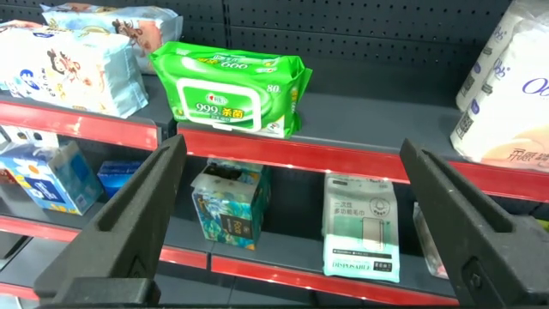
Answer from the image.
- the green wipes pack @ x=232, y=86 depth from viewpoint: 35 cm
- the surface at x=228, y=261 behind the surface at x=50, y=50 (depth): 32 cm
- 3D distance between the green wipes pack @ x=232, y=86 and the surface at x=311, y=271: 53 cm
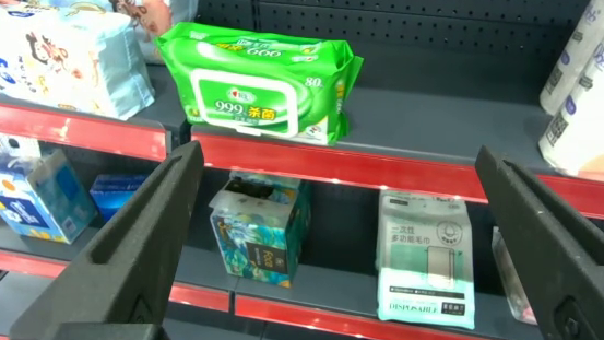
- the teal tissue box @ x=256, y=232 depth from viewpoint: 68 cm
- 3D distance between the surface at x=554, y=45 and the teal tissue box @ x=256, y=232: 59 cm
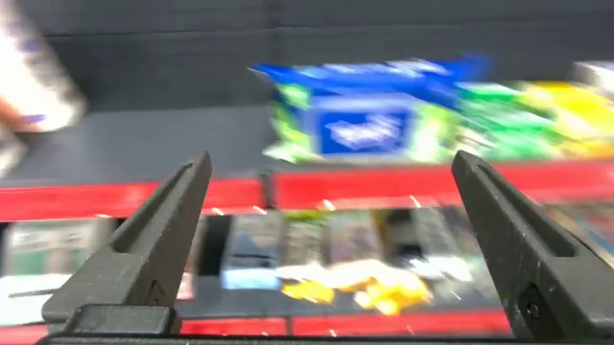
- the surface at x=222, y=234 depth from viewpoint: 72 cm
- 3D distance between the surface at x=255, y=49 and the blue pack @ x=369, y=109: 32 cm
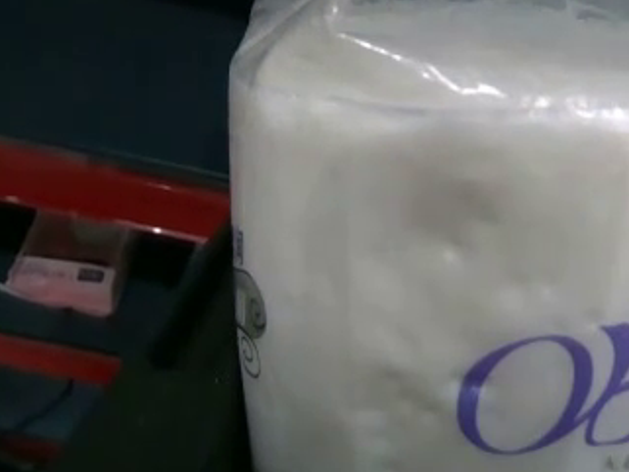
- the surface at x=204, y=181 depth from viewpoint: 39 cm
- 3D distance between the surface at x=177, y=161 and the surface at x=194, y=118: 3 cm
